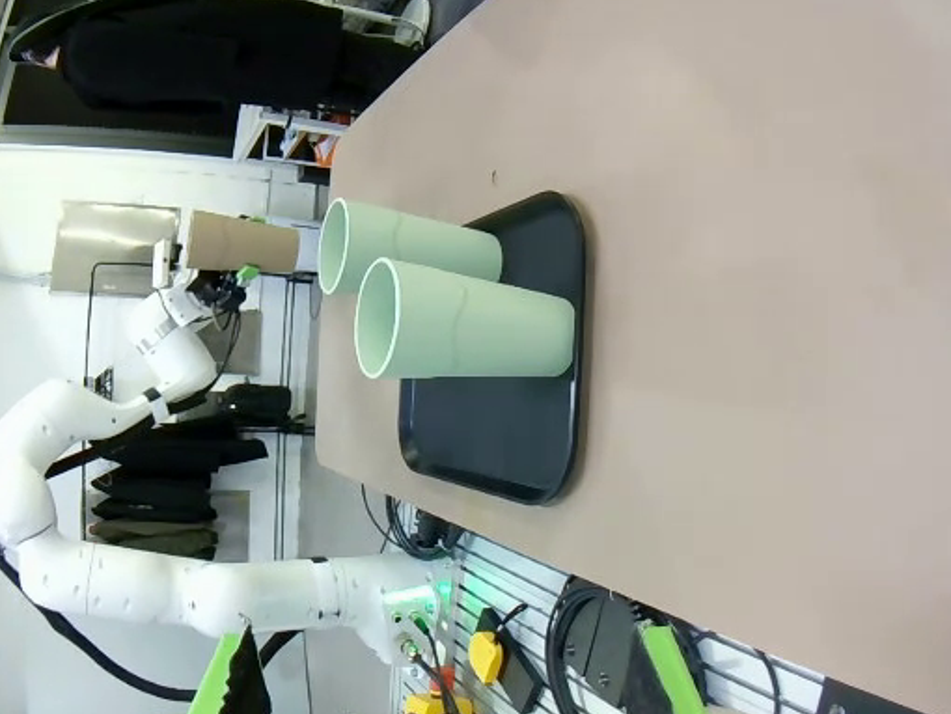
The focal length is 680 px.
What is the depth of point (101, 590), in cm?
93.1
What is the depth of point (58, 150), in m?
3.54
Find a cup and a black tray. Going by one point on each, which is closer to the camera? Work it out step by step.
Cup: at (360, 232), depth ≈ 54.5 cm
Black tray: at (489, 435), depth ≈ 64.2 cm
Comparison: 54.5 < 64.2
Closer to the camera: cup
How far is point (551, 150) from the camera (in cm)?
54.8
